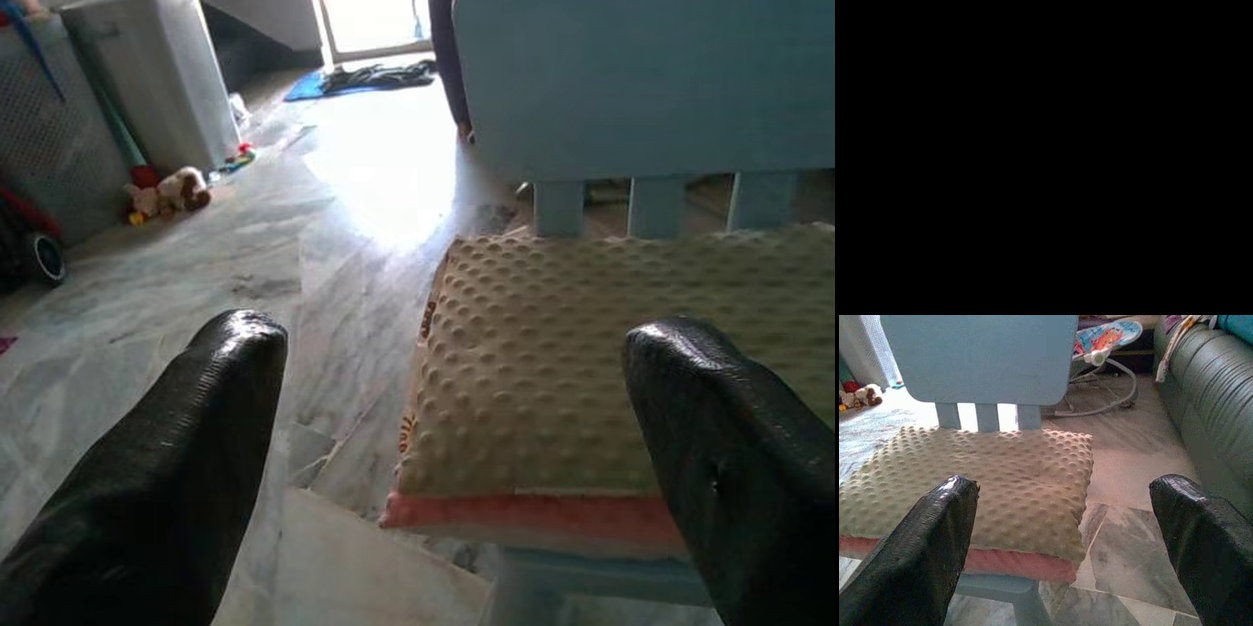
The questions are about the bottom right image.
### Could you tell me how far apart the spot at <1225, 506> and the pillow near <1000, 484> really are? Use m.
Around 0.36m.

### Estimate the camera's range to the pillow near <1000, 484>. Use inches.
Estimated at 16in.

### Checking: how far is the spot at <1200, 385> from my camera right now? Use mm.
It's roughly 839mm from the lens.

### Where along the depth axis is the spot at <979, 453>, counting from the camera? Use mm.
About 483mm.

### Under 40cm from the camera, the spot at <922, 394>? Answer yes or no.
no

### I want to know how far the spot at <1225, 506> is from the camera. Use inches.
It's 3in away.

